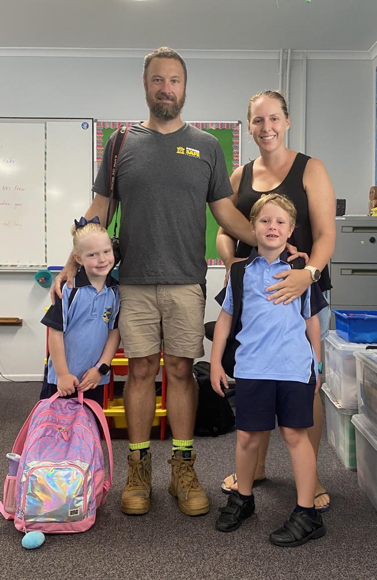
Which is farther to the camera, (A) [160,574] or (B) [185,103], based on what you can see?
(B) [185,103]

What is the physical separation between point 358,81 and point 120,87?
5.93 feet

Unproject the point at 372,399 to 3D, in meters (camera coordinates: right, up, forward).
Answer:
(0.69, -0.41, 2.01)

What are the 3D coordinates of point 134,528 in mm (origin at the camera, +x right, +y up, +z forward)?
(-172, -767, 1715)

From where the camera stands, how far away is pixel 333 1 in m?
3.26

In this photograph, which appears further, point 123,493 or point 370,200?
point 370,200

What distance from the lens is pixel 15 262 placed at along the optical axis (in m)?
4.11

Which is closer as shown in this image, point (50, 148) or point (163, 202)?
point (163, 202)

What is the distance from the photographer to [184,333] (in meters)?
1.86

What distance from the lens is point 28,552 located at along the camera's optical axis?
1.57 metres

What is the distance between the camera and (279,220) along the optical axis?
5.41 feet

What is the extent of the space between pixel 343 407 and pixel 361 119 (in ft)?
8.55

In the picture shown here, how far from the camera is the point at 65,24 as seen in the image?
3633 mm

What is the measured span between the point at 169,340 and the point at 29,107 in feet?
9.61

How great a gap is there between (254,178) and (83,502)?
1240 millimetres

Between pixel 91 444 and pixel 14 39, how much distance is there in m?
3.31

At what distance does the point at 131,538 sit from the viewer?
1.65m

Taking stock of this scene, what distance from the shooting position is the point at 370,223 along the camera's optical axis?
3482 millimetres

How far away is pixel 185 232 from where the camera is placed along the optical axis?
6.06 feet

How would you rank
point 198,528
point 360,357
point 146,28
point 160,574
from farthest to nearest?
point 146,28 → point 360,357 → point 198,528 → point 160,574

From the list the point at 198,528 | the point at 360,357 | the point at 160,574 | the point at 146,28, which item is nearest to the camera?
the point at 160,574

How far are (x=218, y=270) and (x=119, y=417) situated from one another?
1688 mm

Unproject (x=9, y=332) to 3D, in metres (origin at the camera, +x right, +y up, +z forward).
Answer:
(-1.40, -0.33, 4.17)
